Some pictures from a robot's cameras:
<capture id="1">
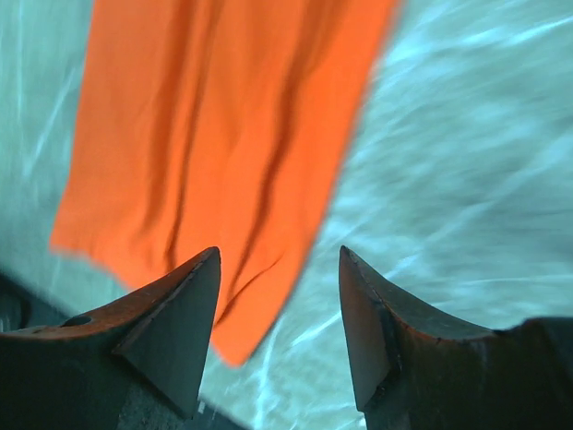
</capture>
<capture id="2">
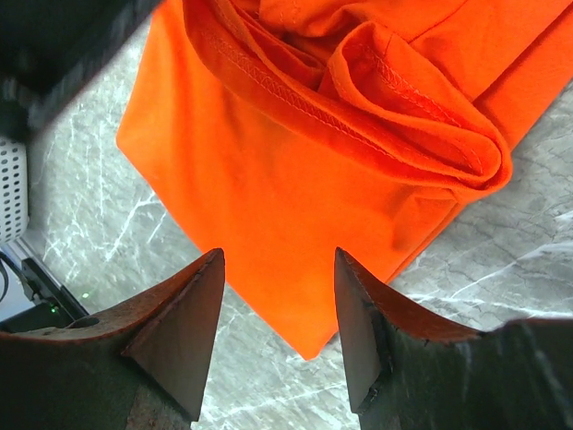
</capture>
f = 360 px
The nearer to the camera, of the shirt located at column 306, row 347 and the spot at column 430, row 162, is the spot at column 430, row 162.
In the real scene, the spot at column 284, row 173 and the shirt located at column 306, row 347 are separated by 11 centimetres, point to point.
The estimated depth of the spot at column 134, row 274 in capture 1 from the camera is 31 centimetres.
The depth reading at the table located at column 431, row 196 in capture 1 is 23 centimetres.
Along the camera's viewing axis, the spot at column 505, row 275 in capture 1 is 23 centimetres out.
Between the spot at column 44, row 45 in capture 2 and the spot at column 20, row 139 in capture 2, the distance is 2 centimetres.
